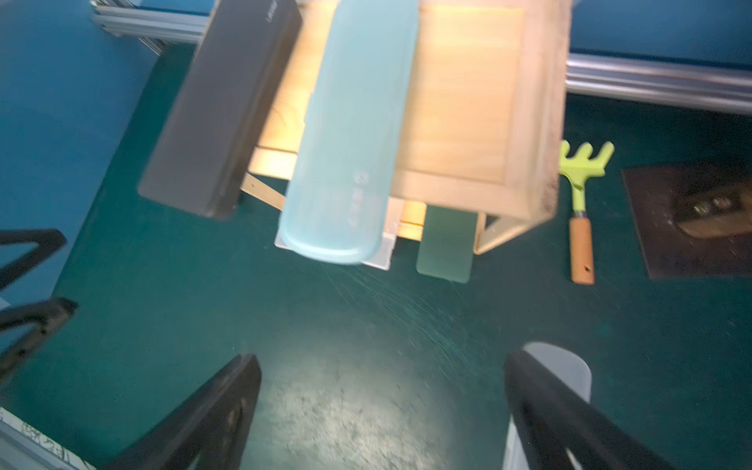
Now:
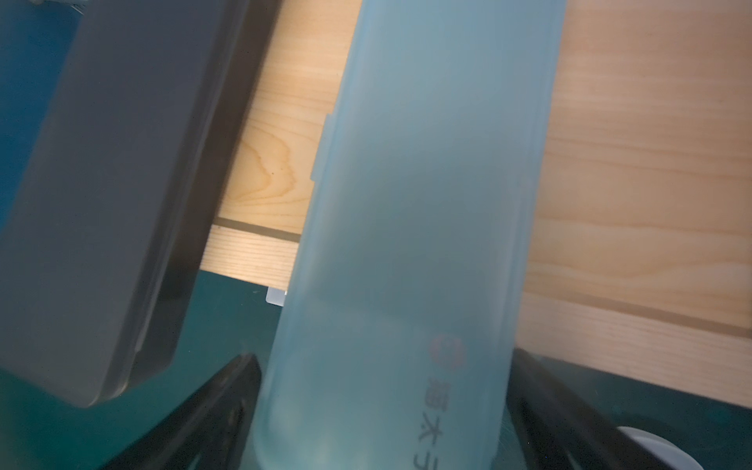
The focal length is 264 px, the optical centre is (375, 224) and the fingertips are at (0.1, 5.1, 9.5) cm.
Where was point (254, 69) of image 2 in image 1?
[281, 72]
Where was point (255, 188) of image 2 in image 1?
[278, 130]
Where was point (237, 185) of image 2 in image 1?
[269, 129]
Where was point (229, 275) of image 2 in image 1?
[263, 171]
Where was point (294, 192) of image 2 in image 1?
[297, 130]
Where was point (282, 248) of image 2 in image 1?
[290, 157]
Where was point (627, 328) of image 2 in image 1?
[448, 184]
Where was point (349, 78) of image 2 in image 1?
[321, 77]
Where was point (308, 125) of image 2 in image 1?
[304, 99]
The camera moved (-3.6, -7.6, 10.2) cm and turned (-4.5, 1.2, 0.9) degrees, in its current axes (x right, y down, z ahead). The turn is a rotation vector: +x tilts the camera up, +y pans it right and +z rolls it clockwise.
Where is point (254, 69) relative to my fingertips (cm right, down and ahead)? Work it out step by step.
Same point in image 1: (281, 72)
Lens distortion: small, but non-square pixels can throw off triangulation
Estimated depth ~ 11.8 cm
Right of the camera ~ -5.4 cm
Down from the camera ~ -6.4 cm
Offset = (right, down, depth) - fingertips = (-5.4, -6.4, 11.8) - (0.1, 5.1, 9.5) = (-5.5, -11.5, 2.3) cm
Is that point where the fingertips would close? no
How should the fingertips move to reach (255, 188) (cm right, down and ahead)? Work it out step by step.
Same point in image 1: (278, 130)
Lens distortion: small, but non-square pixels can throw off triangulation
Estimated depth ~ 11.6 cm
Right of the camera ~ -5.3 cm
Down from the camera ~ -1.4 cm
Offset = (right, down, depth) - fingertips = (-5.3, -1.4, 11.6) - (0.1, 5.1, 9.5) = (-5.4, -6.5, 2.1) cm
Is that point where the fingertips would close? no
